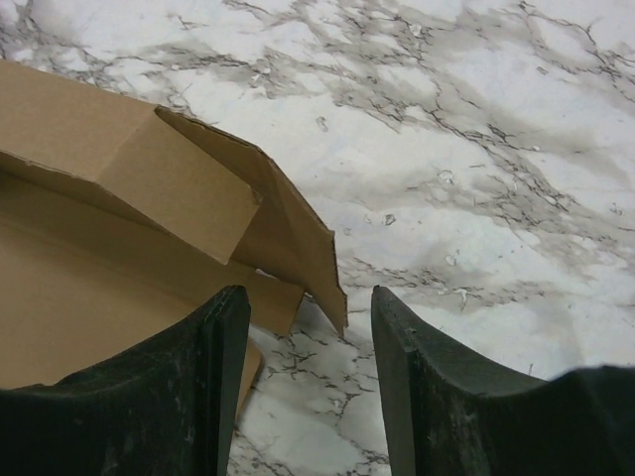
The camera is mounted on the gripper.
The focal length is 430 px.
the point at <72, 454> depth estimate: 5.2 centimetres
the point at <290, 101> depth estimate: 28.7 centimetres
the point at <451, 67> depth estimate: 28.9 centimetres
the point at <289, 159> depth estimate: 27.0 centimetres
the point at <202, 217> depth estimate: 12.1 centimetres
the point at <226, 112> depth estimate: 28.7 centimetres
